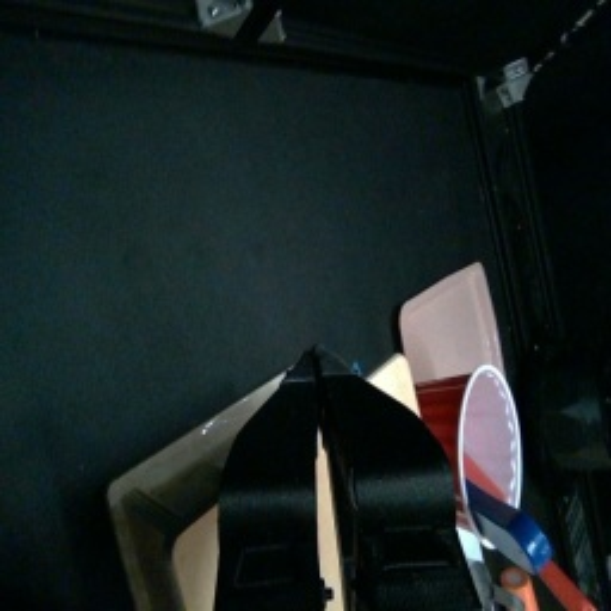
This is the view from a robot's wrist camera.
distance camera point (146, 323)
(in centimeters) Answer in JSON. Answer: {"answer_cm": 23}
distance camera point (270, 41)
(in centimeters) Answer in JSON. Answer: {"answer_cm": 31}
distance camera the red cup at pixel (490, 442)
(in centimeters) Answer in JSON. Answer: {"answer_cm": 32}
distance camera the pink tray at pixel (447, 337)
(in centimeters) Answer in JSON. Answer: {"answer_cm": 46}
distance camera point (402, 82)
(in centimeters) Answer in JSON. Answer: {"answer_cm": 47}
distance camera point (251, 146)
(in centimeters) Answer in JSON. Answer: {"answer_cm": 30}
